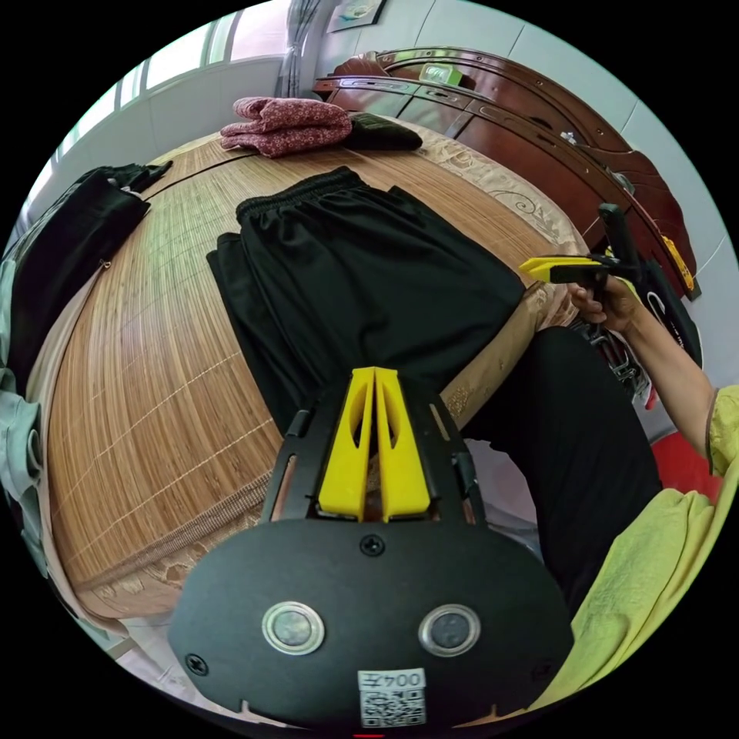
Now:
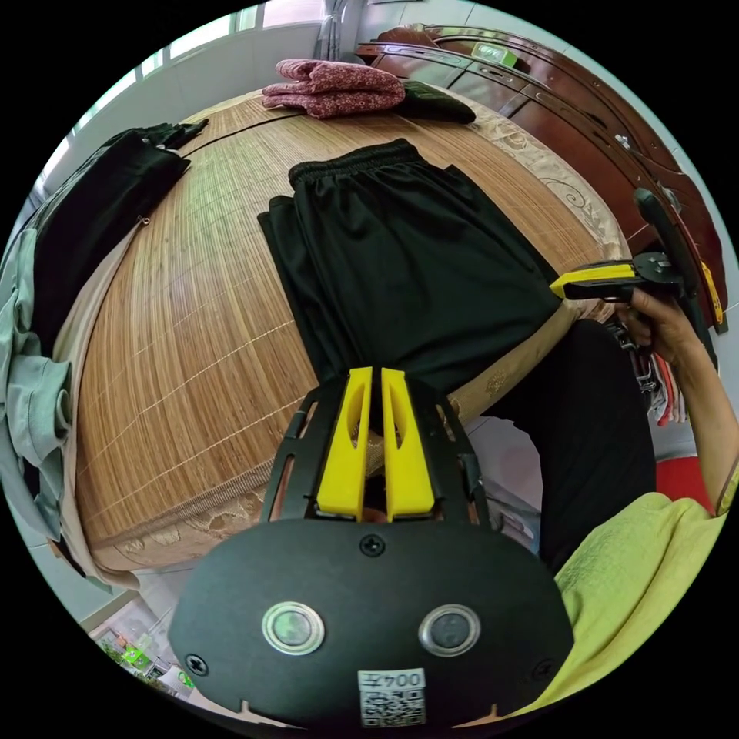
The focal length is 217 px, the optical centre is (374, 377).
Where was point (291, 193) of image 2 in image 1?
[238, 229]
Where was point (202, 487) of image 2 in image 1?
[152, 536]
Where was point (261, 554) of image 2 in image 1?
on the gripper
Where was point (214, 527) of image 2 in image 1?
[171, 578]
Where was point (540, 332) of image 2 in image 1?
[500, 340]
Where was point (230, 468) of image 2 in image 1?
[174, 517]
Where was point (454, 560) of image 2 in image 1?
on the gripper
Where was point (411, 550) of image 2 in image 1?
on the gripper
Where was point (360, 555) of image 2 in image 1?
on the gripper
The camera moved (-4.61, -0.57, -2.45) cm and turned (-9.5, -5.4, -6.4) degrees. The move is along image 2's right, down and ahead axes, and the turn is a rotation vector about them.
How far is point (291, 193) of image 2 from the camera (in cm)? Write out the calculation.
Match in image 1: (238, 229)
Lens distortion: too large to triangulate
Depth ≈ 29.4 cm
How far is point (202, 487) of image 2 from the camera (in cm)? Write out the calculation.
Match in image 1: (152, 536)
Lens distortion: too large to triangulate
Depth ≈ 19.6 cm
